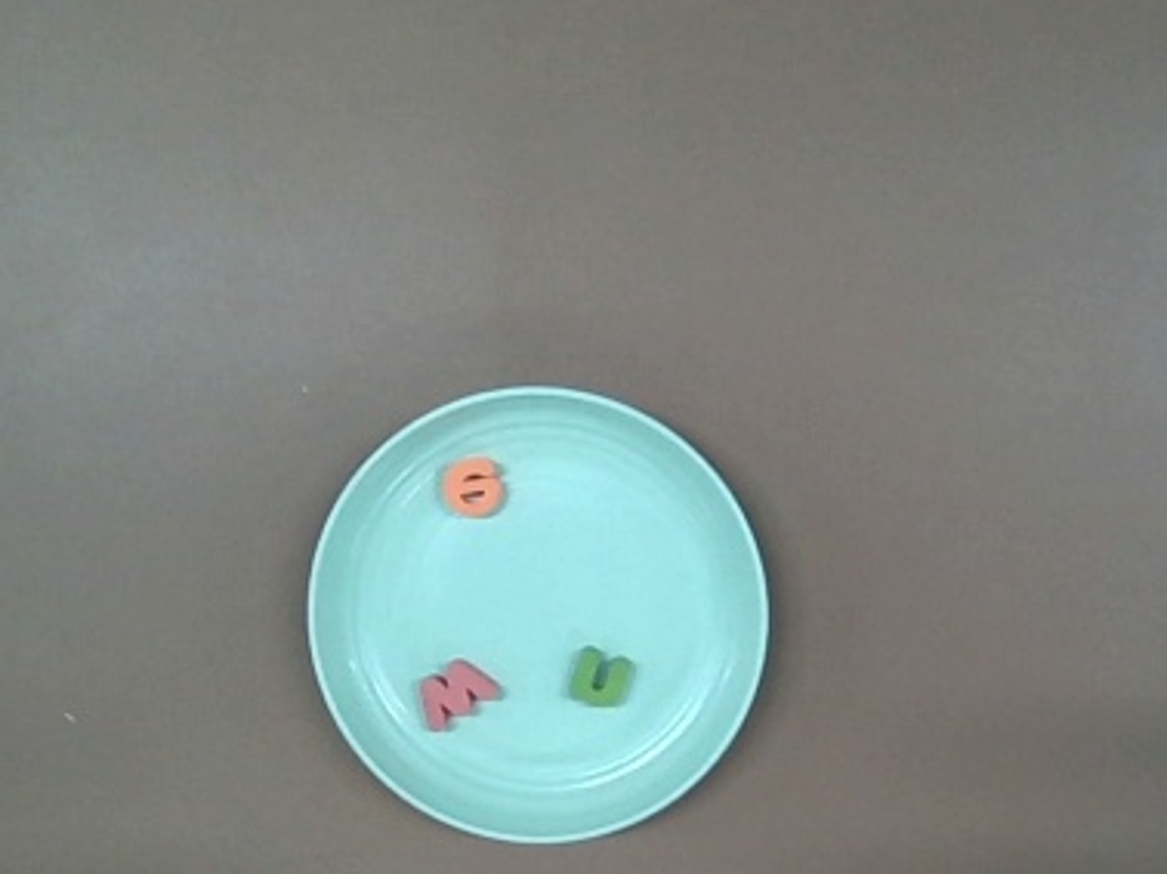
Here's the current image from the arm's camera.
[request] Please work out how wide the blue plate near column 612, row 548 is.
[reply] 197 mm
